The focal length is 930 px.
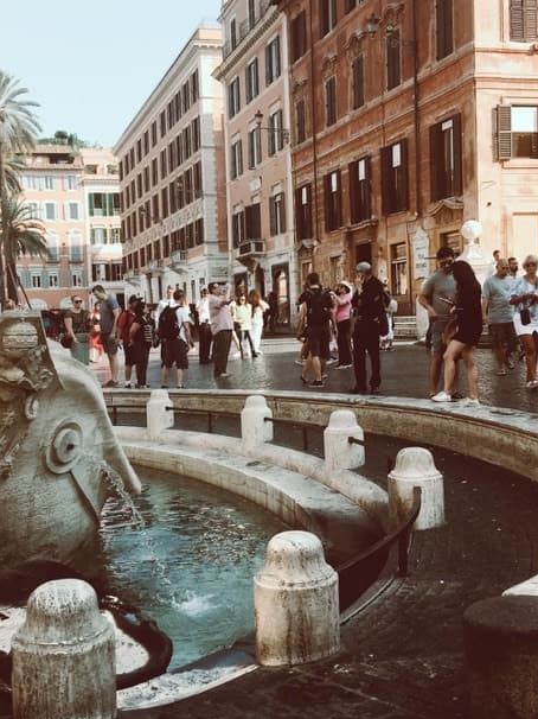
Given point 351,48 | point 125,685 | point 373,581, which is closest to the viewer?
point 125,685

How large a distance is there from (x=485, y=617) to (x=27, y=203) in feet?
254

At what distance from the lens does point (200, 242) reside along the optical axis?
49.7 metres

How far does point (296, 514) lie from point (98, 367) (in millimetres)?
15017

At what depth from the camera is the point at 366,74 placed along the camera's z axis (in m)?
30.8

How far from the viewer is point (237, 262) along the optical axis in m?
45.0

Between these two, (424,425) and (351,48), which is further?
(351,48)

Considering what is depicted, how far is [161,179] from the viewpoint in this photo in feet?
196

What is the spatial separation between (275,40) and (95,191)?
4356 centimetres

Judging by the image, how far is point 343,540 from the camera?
21.9 feet

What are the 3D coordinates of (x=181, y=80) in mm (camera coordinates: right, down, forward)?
(-5040, -16152, 53552)

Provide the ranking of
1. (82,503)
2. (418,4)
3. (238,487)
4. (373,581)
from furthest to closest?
(418,4) → (238,487) → (82,503) → (373,581)

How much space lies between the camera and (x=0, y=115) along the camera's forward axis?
5987 centimetres

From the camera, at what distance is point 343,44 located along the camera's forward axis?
32.5 meters

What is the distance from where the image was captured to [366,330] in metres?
11.3

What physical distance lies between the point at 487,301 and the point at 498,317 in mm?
289

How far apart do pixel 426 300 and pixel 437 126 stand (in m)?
18.1

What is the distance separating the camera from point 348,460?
7700 millimetres

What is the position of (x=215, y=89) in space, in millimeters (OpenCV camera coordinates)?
(-2877, -14389, 49386)

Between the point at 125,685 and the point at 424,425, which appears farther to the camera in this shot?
the point at 424,425

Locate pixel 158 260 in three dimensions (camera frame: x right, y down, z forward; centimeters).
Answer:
(-715, -639, 5990)

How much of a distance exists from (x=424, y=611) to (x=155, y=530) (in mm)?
3577
